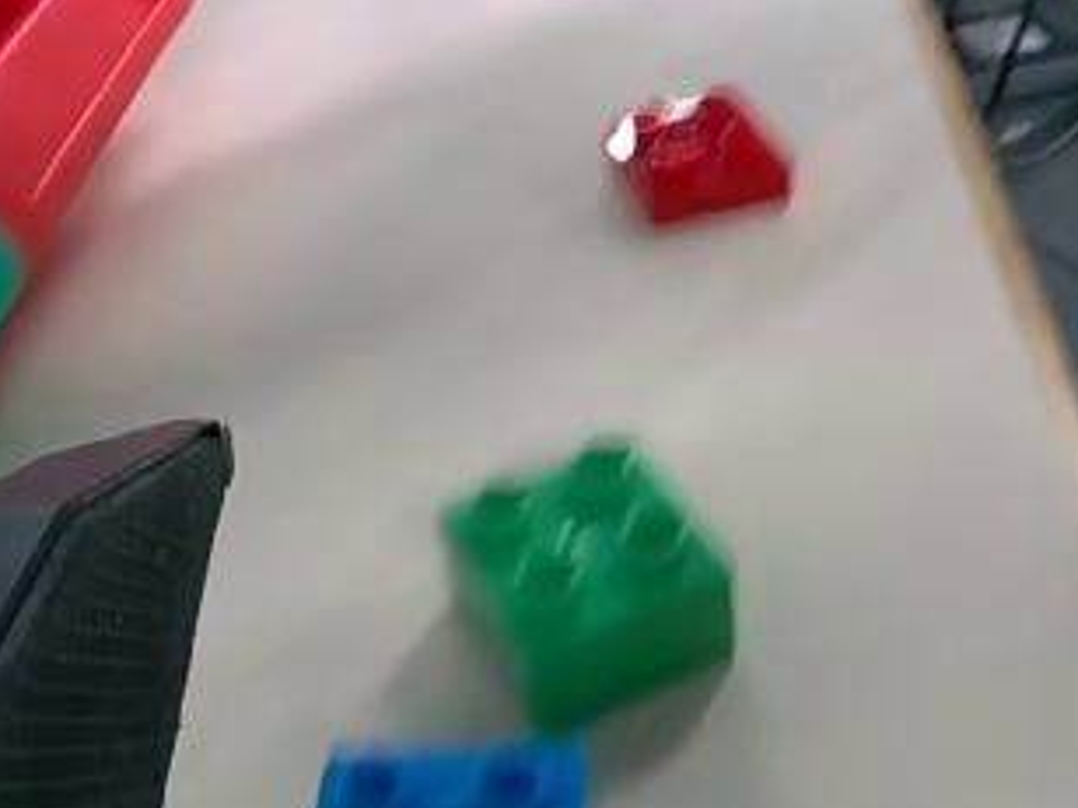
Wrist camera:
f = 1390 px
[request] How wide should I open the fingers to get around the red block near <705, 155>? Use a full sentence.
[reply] The width across the red block near <705, 155> works out to 3.3 centimetres.
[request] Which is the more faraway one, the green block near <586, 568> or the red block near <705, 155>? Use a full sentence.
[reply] Given the green block near <586, 568> and the red block near <705, 155>, the farther one from the lens is the red block.
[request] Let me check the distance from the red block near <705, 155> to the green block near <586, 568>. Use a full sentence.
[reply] Taking depth into account, the red block near <705, 155> and the green block near <586, 568> are 12.7 centimetres apart.
